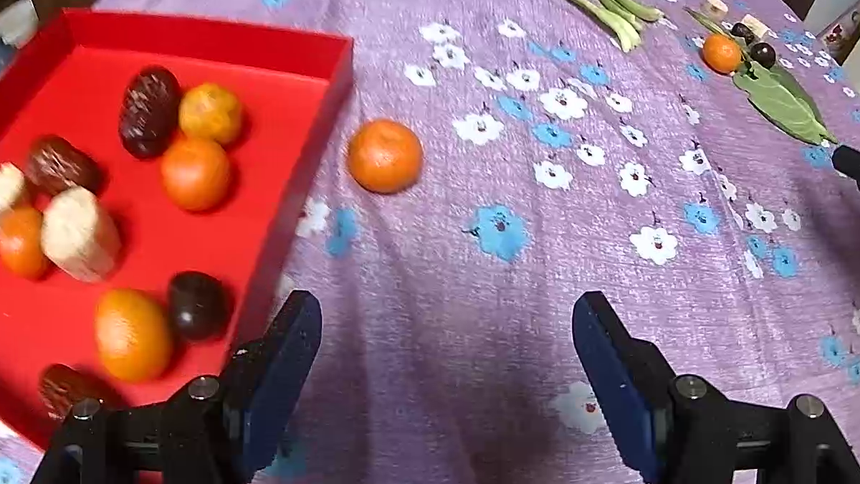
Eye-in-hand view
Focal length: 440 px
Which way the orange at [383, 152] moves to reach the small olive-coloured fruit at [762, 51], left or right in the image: right.
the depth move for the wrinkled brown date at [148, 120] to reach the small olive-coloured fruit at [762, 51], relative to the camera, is farther
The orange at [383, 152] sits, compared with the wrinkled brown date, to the right in the photo.
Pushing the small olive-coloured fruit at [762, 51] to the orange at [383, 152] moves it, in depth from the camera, closer
